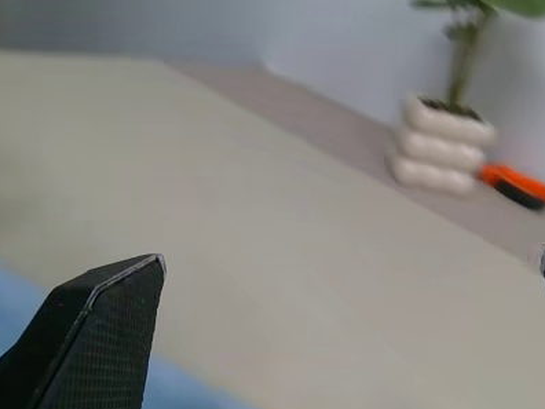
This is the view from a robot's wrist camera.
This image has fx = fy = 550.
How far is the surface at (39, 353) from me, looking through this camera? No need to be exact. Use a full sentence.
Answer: The estimated depth of the surface at (39, 353) from the camera is 7cm.
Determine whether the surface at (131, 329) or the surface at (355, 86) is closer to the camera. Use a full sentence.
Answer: Of the two, the surface at (131, 329) and the surface at (355, 86), the one nearest the camera is the surface at (131, 329).
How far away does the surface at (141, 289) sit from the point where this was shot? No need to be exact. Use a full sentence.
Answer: In camera coordinates, the surface at (141, 289) has a depth of 9cm.
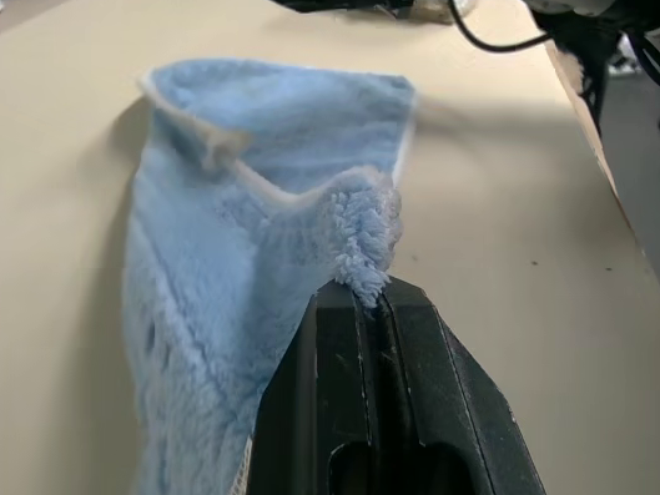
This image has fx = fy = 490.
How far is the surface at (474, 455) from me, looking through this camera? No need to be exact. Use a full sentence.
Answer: The estimated depth of the surface at (474, 455) from the camera is 6cm.
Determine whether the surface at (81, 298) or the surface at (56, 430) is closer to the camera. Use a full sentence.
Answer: Of the two, the surface at (81, 298) and the surface at (56, 430), the one nearest the camera is the surface at (56, 430).
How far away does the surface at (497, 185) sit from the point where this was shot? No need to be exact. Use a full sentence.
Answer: In camera coordinates, the surface at (497, 185) has a depth of 31cm.
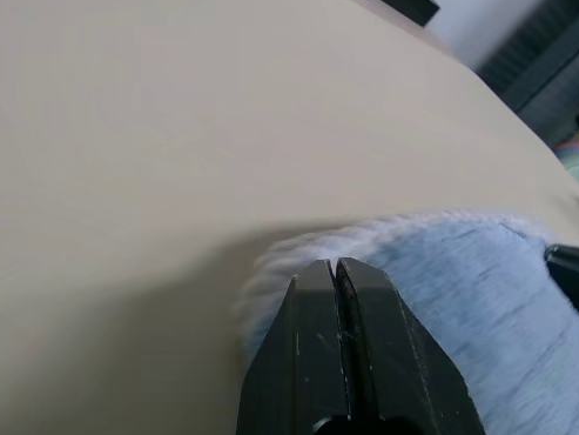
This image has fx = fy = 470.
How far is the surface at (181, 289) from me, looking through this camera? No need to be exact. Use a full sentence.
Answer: The estimated depth of the surface at (181, 289) from the camera is 10cm.
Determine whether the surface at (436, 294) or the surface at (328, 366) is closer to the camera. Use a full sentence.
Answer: Of the two, the surface at (436, 294) and the surface at (328, 366), the one nearest the camera is the surface at (328, 366).
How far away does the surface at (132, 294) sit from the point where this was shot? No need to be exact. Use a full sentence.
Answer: In camera coordinates, the surface at (132, 294) has a depth of 9cm.
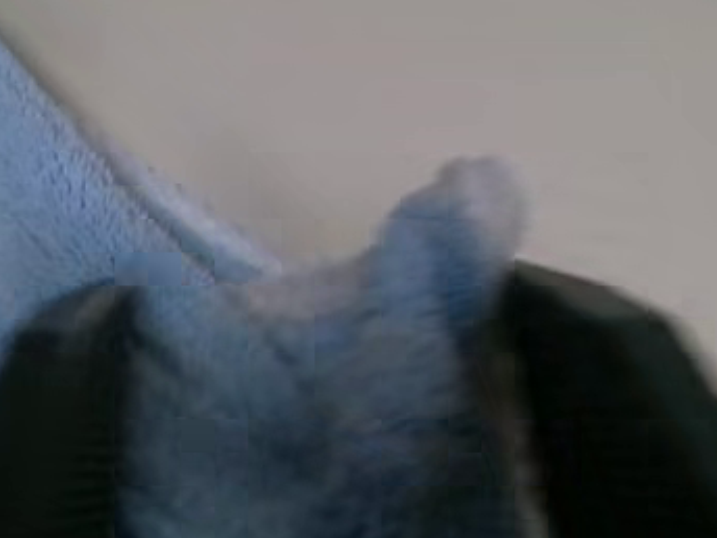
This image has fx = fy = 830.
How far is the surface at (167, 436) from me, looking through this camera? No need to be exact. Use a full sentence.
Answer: The estimated depth of the surface at (167, 436) from the camera is 9cm.
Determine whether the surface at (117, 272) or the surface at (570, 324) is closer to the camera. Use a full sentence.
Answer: Of the two, the surface at (117, 272) and the surface at (570, 324), the one nearest the camera is the surface at (570, 324).
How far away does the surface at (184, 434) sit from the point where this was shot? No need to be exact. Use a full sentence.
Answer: In camera coordinates, the surface at (184, 434) has a depth of 9cm.
